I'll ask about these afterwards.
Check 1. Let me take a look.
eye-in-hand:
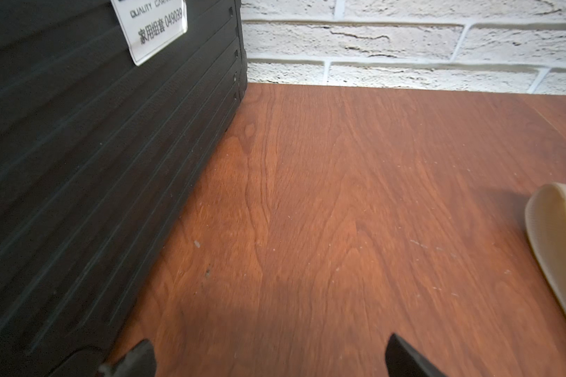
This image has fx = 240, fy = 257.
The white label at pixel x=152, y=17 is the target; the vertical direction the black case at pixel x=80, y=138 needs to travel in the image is up.
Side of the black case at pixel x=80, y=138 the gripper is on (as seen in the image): right
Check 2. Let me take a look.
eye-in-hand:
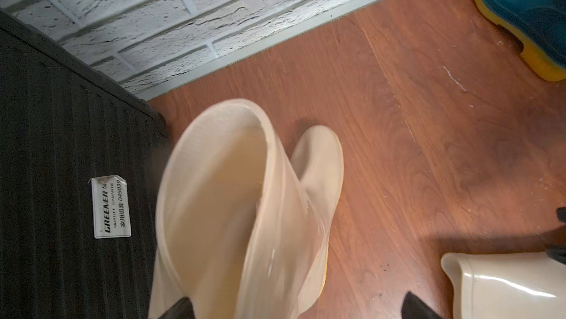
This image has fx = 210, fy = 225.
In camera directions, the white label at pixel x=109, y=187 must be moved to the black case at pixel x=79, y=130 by 1.7 centimetres left, 5.5 centimetres up and 1.5 centimetres back.
